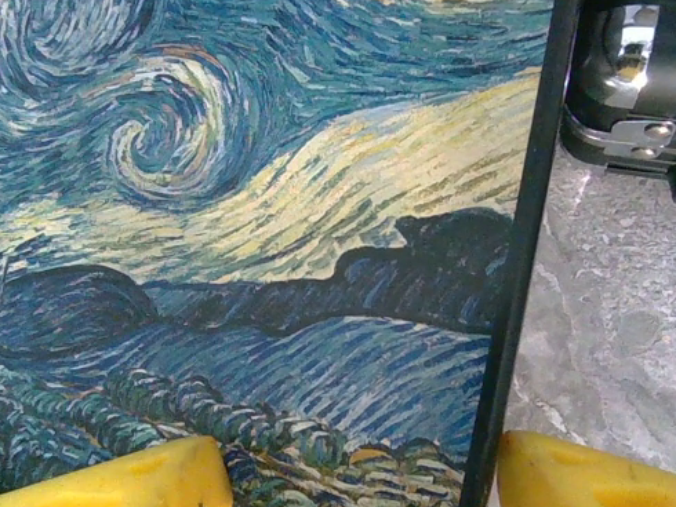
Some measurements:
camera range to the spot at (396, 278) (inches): 3.7
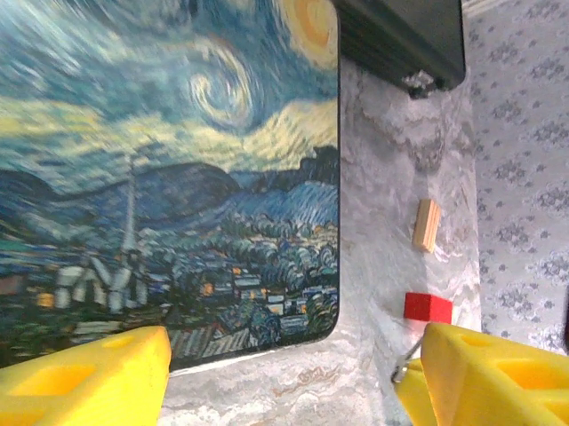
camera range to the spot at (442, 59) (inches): 12.7
